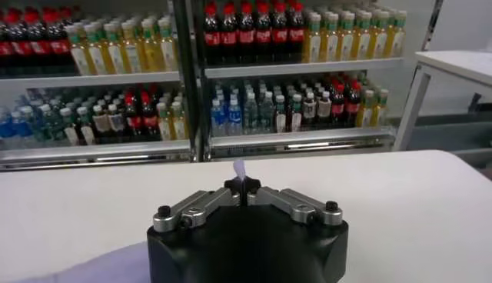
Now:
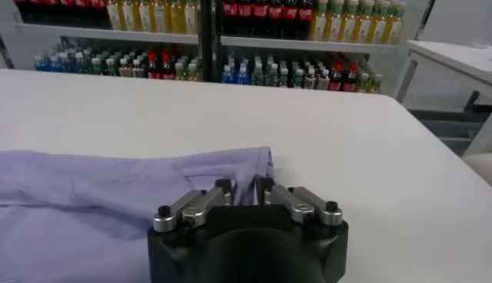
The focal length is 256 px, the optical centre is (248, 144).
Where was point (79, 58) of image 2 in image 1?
[46, 111]
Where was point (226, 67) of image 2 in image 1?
[214, 101]
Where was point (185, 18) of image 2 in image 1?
[163, 54]
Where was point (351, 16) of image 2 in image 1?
[348, 32]
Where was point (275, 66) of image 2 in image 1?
[269, 94]
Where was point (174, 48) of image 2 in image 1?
[154, 86]
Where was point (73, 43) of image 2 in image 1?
[40, 92]
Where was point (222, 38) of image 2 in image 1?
[207, 70]
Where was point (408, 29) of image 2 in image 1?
[411, 39]
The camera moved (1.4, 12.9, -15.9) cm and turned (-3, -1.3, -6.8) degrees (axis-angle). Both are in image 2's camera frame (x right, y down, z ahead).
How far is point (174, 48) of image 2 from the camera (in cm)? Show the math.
Same point in image 1: (154, 86)
Lens distortion: small
Without the rotation = (154, 86) rotated by (3, 1.3, 6.8) degrees = (168, 62)
Disparity in y = 62 - 48 = 14 px
Pixels from centre = 62 - 144 = -82 px
Depth = (focal length × move down - pixels from centre × move ahead) / disparity = (256 × 12.9 - (-82) × (-15.9)) / 14 = (3302.4 - 1303.8) / 14 = 1998.6 / 14 = 142.8 cm
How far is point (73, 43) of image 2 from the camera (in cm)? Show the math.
Same point in image 1: (40, 92)
Lens distortion: small
Without the rotation = (40, 92) rotated by (3, 1.3, 6.8) degrees = (55, 55)
Disparity in x = 55 - 73 = -18 px
Pixels from centre = 55 - 248 = -193 px
Depth = (focal length × move right - pixels from centre × move ahead) / disparity = (256 × 1.4 - (-193) × (-15.9)) / (-18) = (358.4 - 3068.7) / (-18) = -2710.3 / (-18) = 150.6 cm
